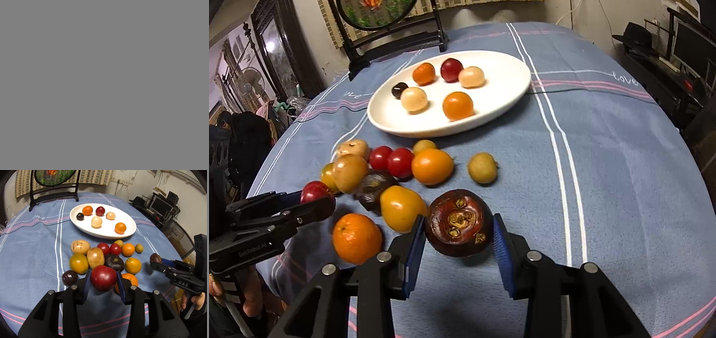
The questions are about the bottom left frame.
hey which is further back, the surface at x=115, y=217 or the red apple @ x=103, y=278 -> The surface at x=115, y=217.
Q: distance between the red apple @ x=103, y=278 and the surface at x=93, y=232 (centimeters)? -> 12.8 centimeters.
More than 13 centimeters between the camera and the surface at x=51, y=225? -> Yes.
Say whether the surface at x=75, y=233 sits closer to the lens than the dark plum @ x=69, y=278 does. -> No.
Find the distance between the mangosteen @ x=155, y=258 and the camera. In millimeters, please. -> 155 millimeters.
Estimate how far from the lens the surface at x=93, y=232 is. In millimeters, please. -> 194 millimeters.
